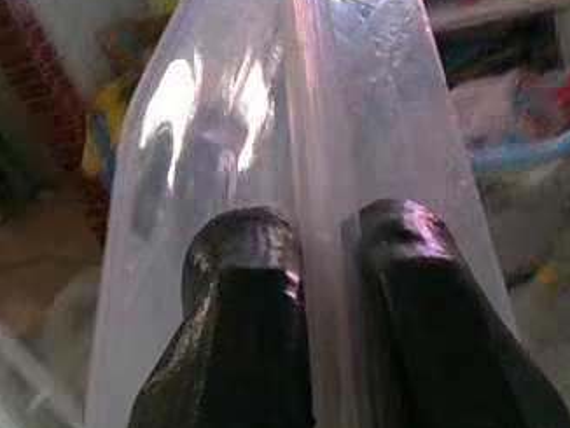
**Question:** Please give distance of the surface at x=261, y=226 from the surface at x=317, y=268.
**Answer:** The Euclidean distance from the surface at x=261, y=226 to the surface at x=317, y=268 measures 9 mm.

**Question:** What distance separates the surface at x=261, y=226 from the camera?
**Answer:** From the viewpoint of this photo, the surface at x=261, y=226 is 87 mm away.

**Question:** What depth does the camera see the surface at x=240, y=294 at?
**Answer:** In this image, the depth of the surface at x=240, y=294 is roughly 73 mm.

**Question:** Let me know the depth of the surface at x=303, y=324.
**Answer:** From the lens, the surface at x=303, y=324 is about 73 mm away.

